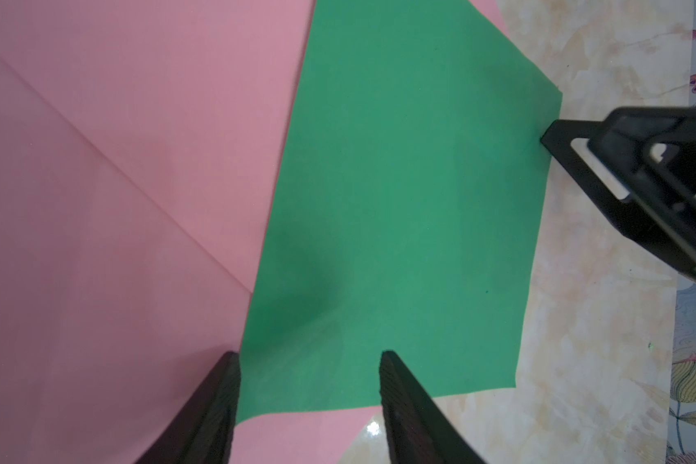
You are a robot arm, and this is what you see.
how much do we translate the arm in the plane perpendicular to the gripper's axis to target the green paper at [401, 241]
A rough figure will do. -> 4 cm right, 2 cm up.
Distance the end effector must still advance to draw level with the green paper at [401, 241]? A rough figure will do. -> Approximately 4 cm.
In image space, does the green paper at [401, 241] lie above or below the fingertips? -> Above.
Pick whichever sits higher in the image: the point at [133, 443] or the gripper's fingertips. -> The gripper's fingertips.
